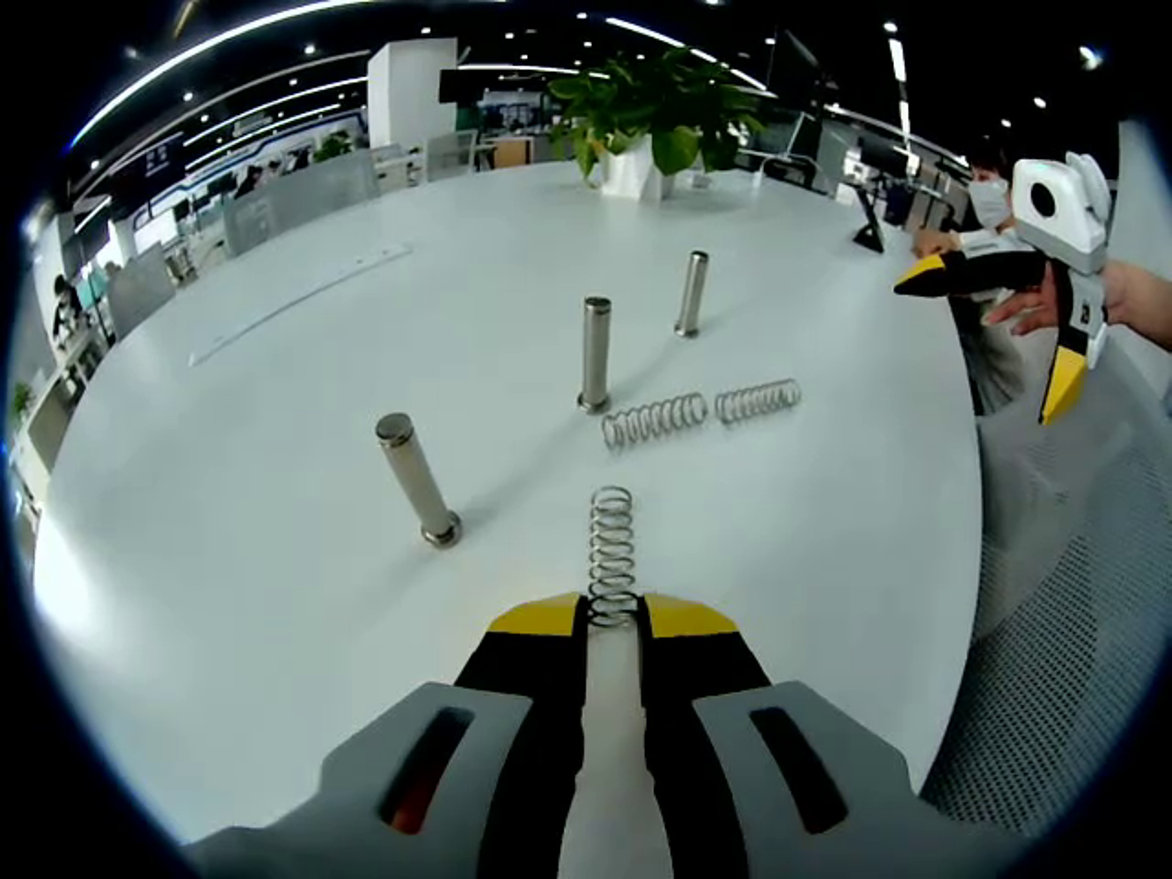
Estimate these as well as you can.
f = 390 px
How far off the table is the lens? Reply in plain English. It's 13.2 cm up.
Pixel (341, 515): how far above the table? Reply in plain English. It's 0.0 cm up.
